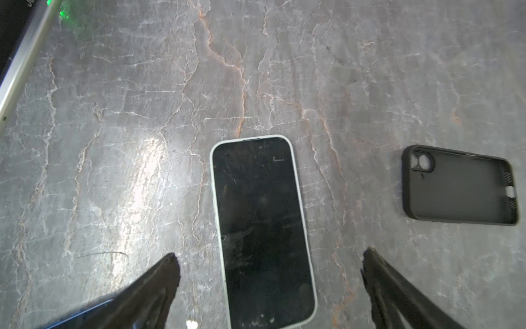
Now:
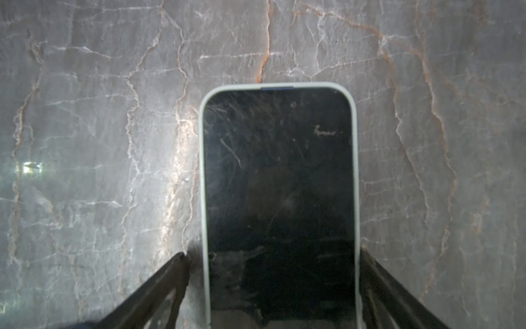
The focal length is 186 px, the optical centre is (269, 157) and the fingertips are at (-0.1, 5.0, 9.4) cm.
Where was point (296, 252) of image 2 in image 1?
[271, 227]
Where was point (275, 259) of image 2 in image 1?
[260, 233]
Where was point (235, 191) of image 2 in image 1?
[233, 197]
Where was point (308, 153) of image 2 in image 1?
[271, 171]
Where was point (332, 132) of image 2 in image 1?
[282, 159]
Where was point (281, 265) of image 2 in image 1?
[264, 236]
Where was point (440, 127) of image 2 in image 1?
[335, 155]
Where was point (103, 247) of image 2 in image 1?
[137, 237]
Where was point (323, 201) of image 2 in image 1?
[282, 195]
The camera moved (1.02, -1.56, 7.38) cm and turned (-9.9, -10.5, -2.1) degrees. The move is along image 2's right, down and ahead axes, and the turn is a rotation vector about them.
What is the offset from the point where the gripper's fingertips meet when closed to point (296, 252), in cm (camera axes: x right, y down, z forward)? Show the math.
Match in image 1: (271, 227)
Lens distortion: small
With the camera's turn undone = (271, 227) rotated by (9.9, 10.5, 2.1) degrees = (303, 194)
Shift in y = 194 - 252 = -58 px
Pixels from centre = 194 - 157 = 37 px
Depth = (focal length * move down - pixels from centre * move ahead) / shift = (186 * (-1.56) - 37 * 7.38) / (-58) = (-290.16 - 273.06) / (-58) = -563.22 / (-58) = 9.7 cm
Right of the camera: about 1.4 cm
Down from the camera: about 4.6 cm
Offset = (right, down, depth) - fingertips = (1.4, 4.6, 9.7) - (-0.1, 5.0, 9.4) = (1.5, -0.4, 0.3) cm
Between the fingers? yes
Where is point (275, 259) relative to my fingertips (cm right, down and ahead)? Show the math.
Match in image 1: (260, 233)
Lens distortion: small
With the camera's turn undone = (260, 233) rotated by (9.9, 10.5, 2.1) degrees = (292, 198)
Shift in y = 198 - 259 = -61 px
Pixels from centre = 198 - 157 = 41 px
Depth = (focal length * move down - pixels from centre * move ahead) / shift = (186 * (-1.56) - 41 * 7.38) / (-61) = (-290.16 - 302.58) / (-61) = -592.74 / (-61) = 9.7 cm
Right of the camera: about 0.3 cm
Down from the camera: about 5.0 cm
Offset = (right, down, depth) - fingertips = (0.3, 5.0, 9.7) - (-0.1, 5.0, 9.4) = (0.4, 0.0, 0.3) cm
Between the fingers? yes
